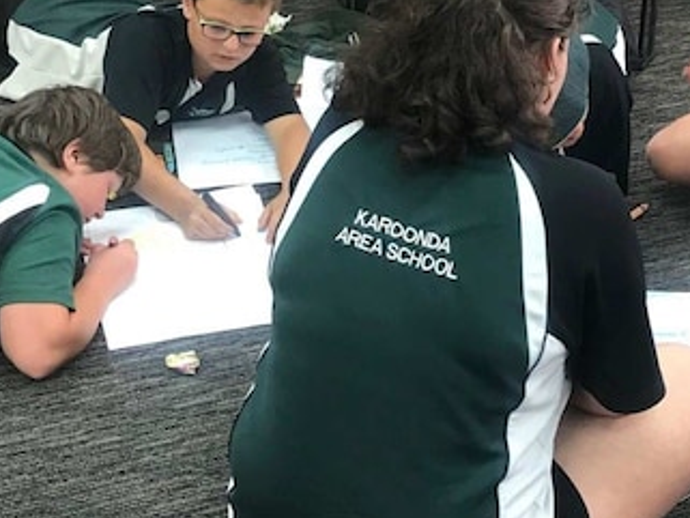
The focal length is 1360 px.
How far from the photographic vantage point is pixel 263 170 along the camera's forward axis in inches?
102

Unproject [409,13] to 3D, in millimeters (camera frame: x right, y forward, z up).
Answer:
(65, 1359, 244)

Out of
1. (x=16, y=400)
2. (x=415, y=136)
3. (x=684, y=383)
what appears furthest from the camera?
(x=16, y=400)

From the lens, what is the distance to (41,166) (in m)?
2.14

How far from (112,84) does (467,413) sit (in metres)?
1.30

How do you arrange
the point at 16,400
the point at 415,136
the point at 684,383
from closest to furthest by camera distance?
the point at 415,136 → the point at 684,383 → the point at 16,400

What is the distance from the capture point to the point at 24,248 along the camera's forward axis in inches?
81.7

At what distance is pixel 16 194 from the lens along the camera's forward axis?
205 cm

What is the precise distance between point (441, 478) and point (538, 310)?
203mm

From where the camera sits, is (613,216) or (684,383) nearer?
(613,216)

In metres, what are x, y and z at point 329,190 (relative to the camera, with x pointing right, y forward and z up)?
(-0.01, 1.39, 0.07)

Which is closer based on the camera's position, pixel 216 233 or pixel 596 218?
pixel 596 218

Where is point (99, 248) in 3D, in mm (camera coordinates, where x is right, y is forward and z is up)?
(-392, 2312, 18)

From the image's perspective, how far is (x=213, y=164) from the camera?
2601 millimetres

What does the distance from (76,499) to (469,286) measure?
83 cm

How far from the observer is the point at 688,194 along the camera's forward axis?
2.51 m

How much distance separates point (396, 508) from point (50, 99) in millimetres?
1033

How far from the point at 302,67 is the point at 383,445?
1.69m

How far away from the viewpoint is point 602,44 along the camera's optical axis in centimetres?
243

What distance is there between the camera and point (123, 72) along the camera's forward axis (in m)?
2.46

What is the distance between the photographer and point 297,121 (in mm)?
2587

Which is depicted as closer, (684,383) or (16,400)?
(684,383)

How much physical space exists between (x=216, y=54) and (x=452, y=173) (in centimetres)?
122
